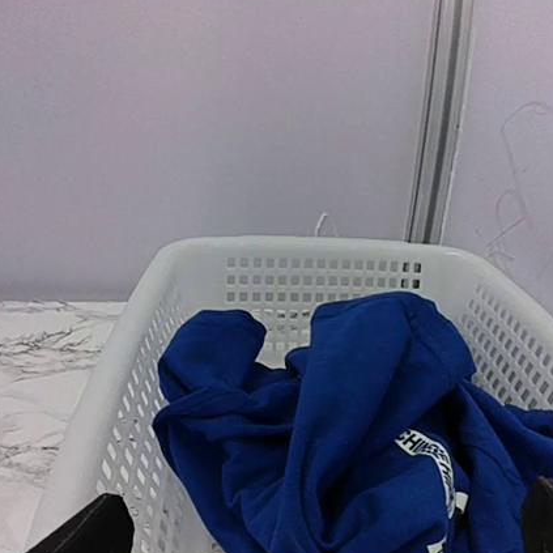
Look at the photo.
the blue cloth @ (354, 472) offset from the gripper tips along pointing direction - 0.06 m
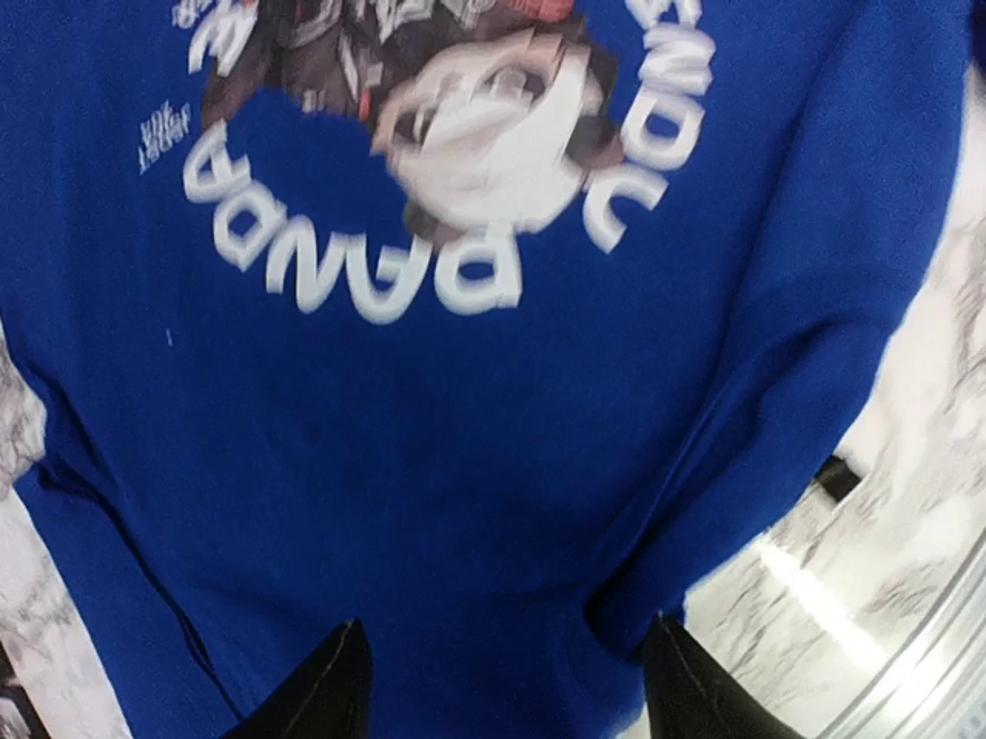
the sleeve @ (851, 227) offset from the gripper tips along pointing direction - 0.09 m
